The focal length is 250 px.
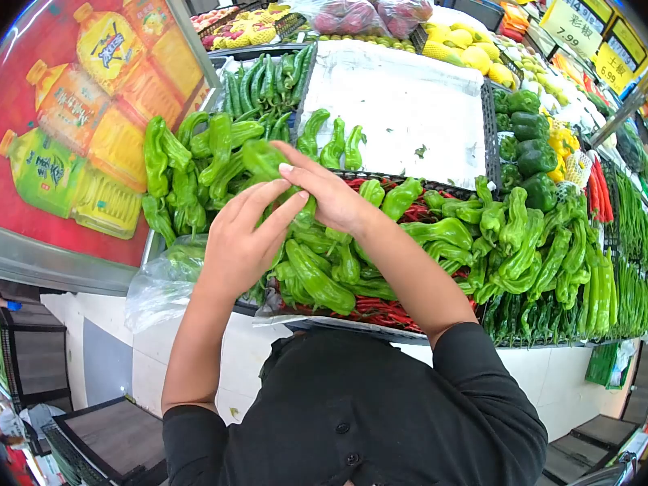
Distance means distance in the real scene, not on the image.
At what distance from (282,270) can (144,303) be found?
27.0cm

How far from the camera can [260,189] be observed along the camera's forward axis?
0.24 m

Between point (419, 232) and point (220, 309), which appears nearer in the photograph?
point (220, 309)

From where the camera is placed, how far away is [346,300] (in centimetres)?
47.9

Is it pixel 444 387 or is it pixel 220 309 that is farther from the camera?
pixel 220 309

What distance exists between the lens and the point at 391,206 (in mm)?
445

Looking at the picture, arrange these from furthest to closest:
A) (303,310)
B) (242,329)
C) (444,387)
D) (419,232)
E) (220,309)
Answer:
1. (242,329)
2. (303,310)
3. (419,232)
4. (220,309)
5. (444,387)

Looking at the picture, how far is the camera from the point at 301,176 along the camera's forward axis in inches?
10.39

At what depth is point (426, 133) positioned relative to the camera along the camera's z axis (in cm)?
59.6

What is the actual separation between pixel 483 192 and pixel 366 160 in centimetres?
30.1

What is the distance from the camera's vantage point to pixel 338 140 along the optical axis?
0.58 meters

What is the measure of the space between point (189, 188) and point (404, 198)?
1.290 feet

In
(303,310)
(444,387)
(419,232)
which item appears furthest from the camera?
(303,310)

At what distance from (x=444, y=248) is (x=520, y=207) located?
178mm

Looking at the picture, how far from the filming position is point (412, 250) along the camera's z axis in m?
0.30

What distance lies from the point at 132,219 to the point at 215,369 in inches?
12.63

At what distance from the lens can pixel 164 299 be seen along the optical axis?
0.34m

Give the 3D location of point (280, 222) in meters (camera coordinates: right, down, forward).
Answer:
(-0.043, -0.021, 0.244)

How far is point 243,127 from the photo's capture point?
469 mm

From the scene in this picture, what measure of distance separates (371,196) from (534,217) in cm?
34.7

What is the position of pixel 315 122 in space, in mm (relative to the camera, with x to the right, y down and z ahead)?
(-22, -313, 598)

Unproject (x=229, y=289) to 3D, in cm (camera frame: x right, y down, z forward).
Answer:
(-10.5, 5.1, 26.0)

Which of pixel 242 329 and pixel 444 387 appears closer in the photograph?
pixel 444 387
